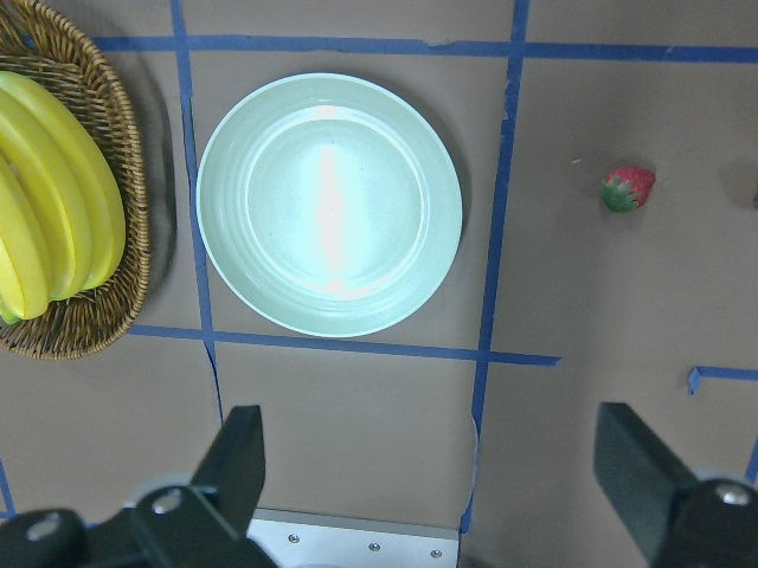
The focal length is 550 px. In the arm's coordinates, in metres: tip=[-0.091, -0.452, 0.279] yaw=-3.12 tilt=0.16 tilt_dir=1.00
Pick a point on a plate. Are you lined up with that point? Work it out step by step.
Plate: at (329, 189)
Going straight down, the gripper lands at: (443, 215)
Offset right in the picture ≈ -0.087 m
Offset up in the picture ≈ 0.017 m
Picture right, in the arm's axes = (cos(yaw), sin(yaw)) = (cos(-3.12), sin(-3.12)) = (-1.000, -0.022)
Picture up, in the arm's axes = (-sin(yaw), cos(yaw)) = (0.022, -1.000)
Move = offset right × picture right + offset up × picture up = -0.087 × (-1.000, -0.022) + 0.017 × (0.022, -1.000) = (0.087, -0.015) m
Goal = tip + move = (-0.091, -0.452) + (0.087, -0.015) = (-0.004, -0.467) m
Length of the move = √(0.087² + (-0.015)²) = 0.088 m
Lined up (within 0.02 m)? 0.088 ≥ 0.02, so no
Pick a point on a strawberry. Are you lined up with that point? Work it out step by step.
Strawberry: at (628, 186)
Going straight down, the gripper lands at: (443, 215)
Offset right in the picture ≈ 0.124 m
Offset up in the picture ≈ 0.022 m
Picture right, in the arm's axes = (cos(yaw), sin(yaw)) = (cos(-3.12), sin(-3.12)) = (-1.000, -0.022)
Picture up, in the arm's axes = (-sin(yaw), cos(yaw)) = (0.022, -1.000)
Move = offset right × picture right + offset up × picture up = 0.124 × (-1.000, -0.022) + 0.022 × (0.022, -1.000) = (-0.124, -0.025) m
Goal = tip + move = (-0.091, -0.452) + (-0.124, -0.025) = (-0.215, -0.477) m
Length of the move = √((-0.124)² + (-0.025)²) = 0.126 m
Lined up (within 0.02 m)? 0.126 ≥ 0.02, so no
